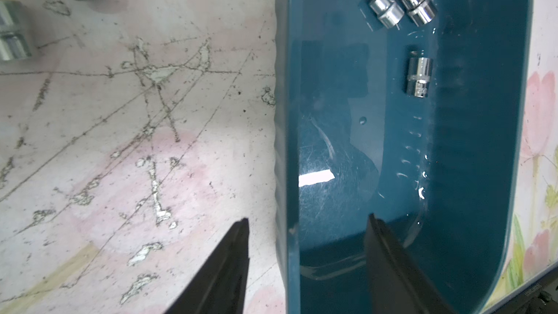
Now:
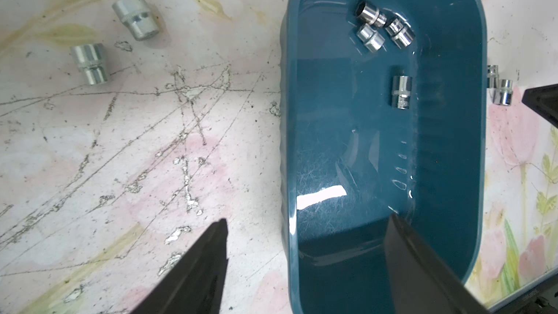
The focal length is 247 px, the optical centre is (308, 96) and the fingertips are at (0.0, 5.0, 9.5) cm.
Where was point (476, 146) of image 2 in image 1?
[509, 142]
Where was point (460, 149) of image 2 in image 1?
[487, 145]
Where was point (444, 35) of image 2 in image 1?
[470, 10]
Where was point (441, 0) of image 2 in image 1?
out of view
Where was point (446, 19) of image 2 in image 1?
out of view
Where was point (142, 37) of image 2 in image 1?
out of view
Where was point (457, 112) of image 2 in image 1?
[486, 102]
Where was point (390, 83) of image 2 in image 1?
[406, 66]
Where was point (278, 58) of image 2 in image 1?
[273, 32]
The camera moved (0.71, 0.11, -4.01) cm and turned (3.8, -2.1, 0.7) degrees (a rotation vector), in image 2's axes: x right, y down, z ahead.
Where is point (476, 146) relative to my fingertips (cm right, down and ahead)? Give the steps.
Match in image 1: (509, 142)
Lens distortion: small
With the camera's turn undone = (509, 142) rotated by (-3.8, 2.1, -0.7) degrees = (528, 158)
Parallax in x = 528 - 476 = 52 px
Pixels from centre = 528 - 308 = 220 px
Depth = (focal length * move right - pixels from centre * move ahead) / parallax = (247 * 0.71 - 220 * (-4.01)) / 52 = (175.37 - (-882.2)) / 52 = 1057.57 / 52 = 20.3 cm
Right of the camera ~ 13.8 cm
Down from the camera ~ 3.9 cm
From the fingertips = (right, down, depth) - fingertips = (13.8, 3.9, 20.3) - (0.0, 5.0, 9.5) = (13.8, -1.1, 10.8) cm
Between the fingers? no
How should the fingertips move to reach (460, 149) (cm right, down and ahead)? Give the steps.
Match in image 1: (487, 145)
Lens distortion: small
With the camera's turn undone = (487, 145) rotated by (-3.8, 2.1, -0.7) degrees = (505, 162)
Parallax in x = 505 - 460 = 45 px
Pixels from centre = 505 - 308 = 197 px
Depth = (focal length * move right - pixels from centre * move ahead) / parallax = (247 * 0.71 - 197 * (-4.01)) / 45 = (175.37 - (-789.97)) / 45 = 965.34 / 45 = 21.5 cm
Right of the camera ~ 13.3 cm
Down from the camera ~ 4.4 cm
From the fingertips = (right, down, depth) - fingertips = (13.3, 4.4, 21.5) - (0.0, 5.0, 9.5) = (13.3, -0.6, 12.0) cm
Between the fingers? no
